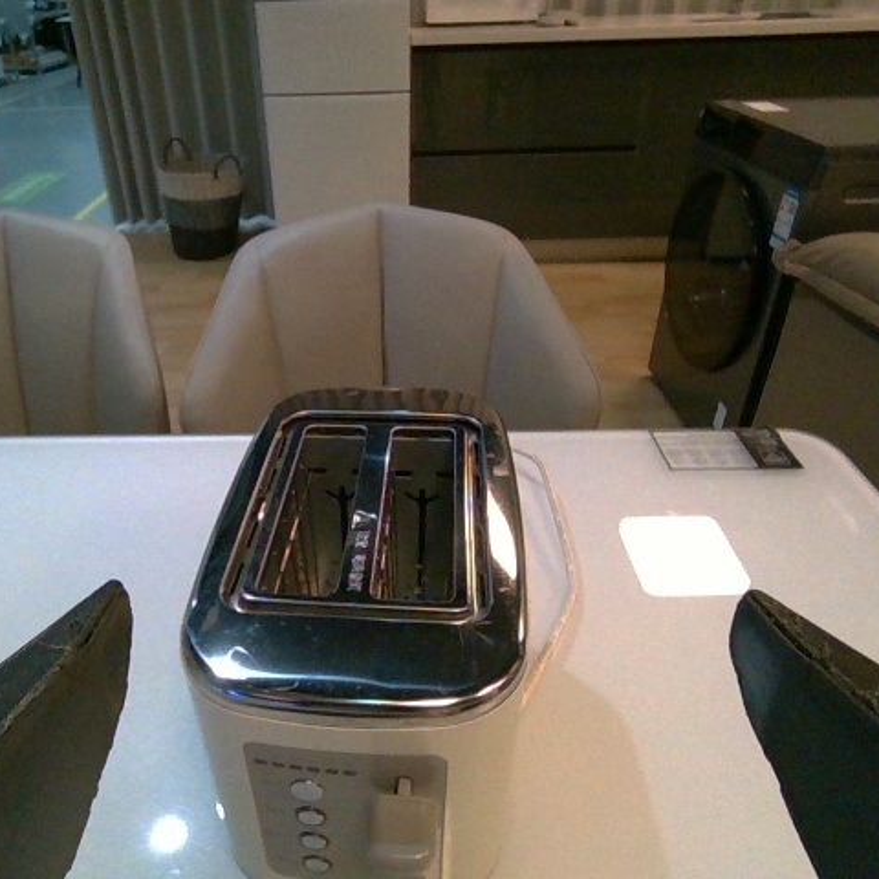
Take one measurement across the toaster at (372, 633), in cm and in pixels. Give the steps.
Actual size ≈ 14.4 cm
Edge pixels: (182, 633), (524, 633)
Size in pixels = 524 − 182 = 342 px
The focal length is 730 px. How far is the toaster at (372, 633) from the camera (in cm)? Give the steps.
Distance = focal length × actual size / size in pixels = 730 × 14.4 / 342 = 30.7 cm
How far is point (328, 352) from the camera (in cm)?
91.5
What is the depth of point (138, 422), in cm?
89.4
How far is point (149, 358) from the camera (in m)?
0.89
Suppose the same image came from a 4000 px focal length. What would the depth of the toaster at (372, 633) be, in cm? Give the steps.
Distance = focal length × actual size / size in pixels = 4000 × 14.4 / 342 = 168.4 cm
